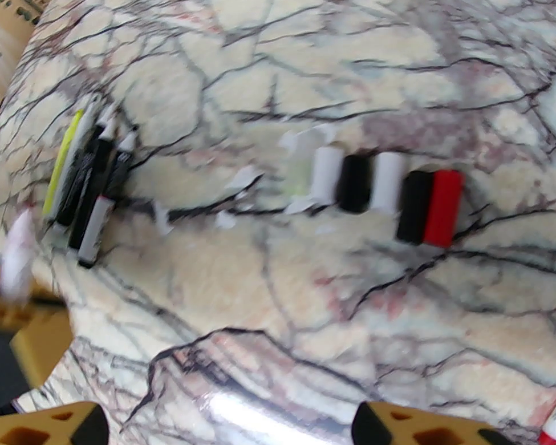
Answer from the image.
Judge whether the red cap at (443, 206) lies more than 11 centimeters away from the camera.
yes
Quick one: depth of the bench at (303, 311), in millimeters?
217 millimeters
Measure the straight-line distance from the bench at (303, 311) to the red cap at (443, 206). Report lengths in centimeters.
9.8 centimeters
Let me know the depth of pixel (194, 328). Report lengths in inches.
9.7 inches
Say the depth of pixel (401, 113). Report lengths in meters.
0.214 meters
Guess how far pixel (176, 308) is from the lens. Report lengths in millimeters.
257 millimeters
